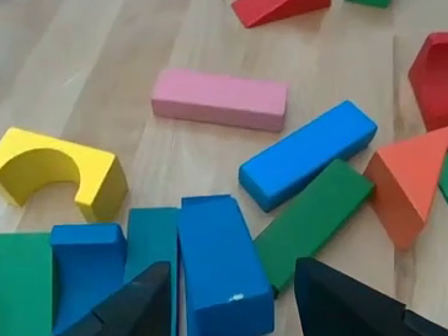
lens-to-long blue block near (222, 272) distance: 152 millimeters
